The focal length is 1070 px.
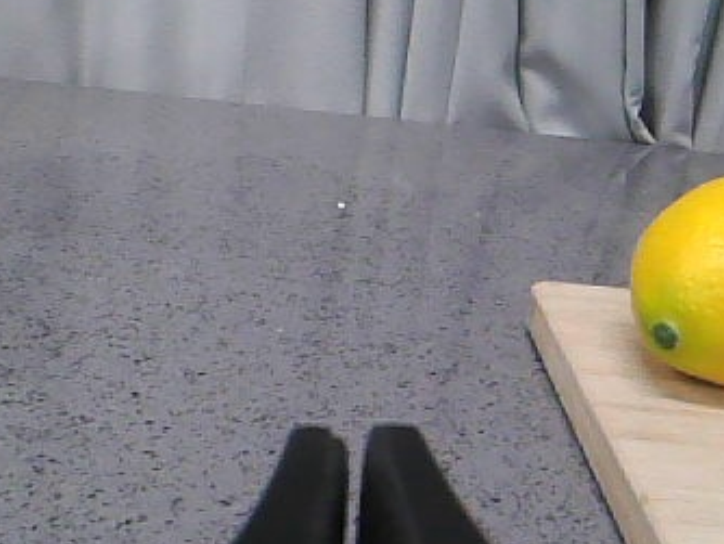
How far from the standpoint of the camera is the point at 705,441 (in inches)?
12.81

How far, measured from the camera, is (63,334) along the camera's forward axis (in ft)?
1.251

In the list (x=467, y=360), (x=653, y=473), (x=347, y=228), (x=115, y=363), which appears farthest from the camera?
(x=347, y=228)

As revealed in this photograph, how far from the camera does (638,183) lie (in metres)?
0.655

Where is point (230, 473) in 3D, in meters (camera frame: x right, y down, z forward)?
(-0.038, 0.058, 0.314)

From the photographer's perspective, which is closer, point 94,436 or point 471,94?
point 94,436

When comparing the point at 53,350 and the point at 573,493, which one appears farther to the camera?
the point at 53,350

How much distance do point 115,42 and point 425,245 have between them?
12.82 inches

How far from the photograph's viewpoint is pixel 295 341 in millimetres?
397

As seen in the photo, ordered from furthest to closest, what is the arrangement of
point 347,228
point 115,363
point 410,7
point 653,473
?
point 410,7 → point 347,228 → point 115,363 → point 653,473

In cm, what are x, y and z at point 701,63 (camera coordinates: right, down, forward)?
(23.3, -14.3, 73.0)

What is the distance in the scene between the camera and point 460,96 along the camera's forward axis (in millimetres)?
733

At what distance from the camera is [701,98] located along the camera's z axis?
2.443ft

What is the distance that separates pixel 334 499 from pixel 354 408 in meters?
0.261

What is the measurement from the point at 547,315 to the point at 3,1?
473 millimetres

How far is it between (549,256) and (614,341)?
0.441 feet

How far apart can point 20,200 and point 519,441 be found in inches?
10.88

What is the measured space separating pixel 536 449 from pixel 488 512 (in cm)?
4.3

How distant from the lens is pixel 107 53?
725 mm

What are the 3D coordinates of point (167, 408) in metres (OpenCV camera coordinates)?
(-0.062, 0.043, 0.343)

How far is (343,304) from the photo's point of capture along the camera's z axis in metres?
0.433

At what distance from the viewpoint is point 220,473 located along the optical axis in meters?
0.313

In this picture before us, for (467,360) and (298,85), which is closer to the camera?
(467,360)
